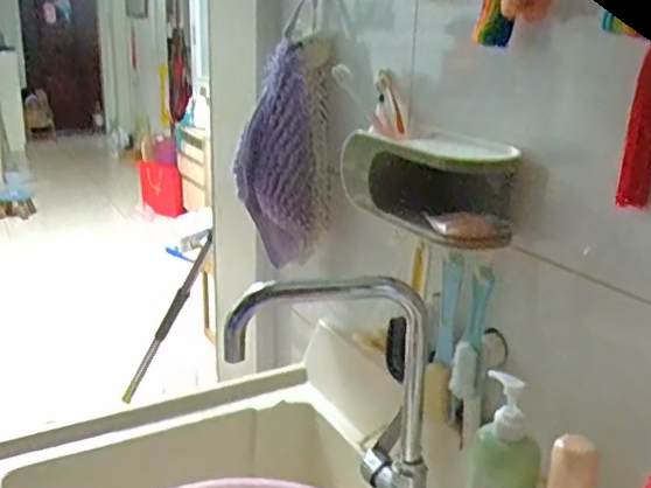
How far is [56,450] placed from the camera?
953 mm

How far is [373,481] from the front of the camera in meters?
0.840

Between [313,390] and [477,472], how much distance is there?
1.604ft

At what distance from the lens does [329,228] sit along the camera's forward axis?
113.5 centimetres

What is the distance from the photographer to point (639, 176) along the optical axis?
59.6 cm

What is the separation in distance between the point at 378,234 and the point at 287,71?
0.336 metres

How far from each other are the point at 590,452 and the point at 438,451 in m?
0.280

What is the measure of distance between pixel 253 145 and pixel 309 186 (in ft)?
0.360

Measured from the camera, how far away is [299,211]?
1.080 meters

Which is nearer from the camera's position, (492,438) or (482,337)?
(492,438)

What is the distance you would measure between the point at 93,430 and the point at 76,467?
0.059 metres

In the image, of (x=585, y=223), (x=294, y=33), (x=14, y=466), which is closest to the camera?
(x=585, y=223)

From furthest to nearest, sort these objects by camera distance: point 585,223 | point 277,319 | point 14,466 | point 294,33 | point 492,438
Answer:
point 277,319
point 294,33
point 14,466
point 585,223
point 492,438

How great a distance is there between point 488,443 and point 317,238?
531 millimetres

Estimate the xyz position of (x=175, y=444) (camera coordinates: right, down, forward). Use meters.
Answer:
(-0.224, 0.299, 1.019)

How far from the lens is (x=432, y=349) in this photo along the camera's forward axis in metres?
0.836

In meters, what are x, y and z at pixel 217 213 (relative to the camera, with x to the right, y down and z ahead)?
(-0.245, -0.070, 1.551)

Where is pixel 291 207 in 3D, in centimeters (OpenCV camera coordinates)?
(-5.4, -5.8, 107.4)

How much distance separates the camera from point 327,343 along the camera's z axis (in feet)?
3.728

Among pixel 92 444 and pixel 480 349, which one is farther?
pixel 92 444

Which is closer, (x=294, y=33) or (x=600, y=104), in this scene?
(x=600, y=104)

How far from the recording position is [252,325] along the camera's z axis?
1.322 meters

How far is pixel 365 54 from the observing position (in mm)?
1075
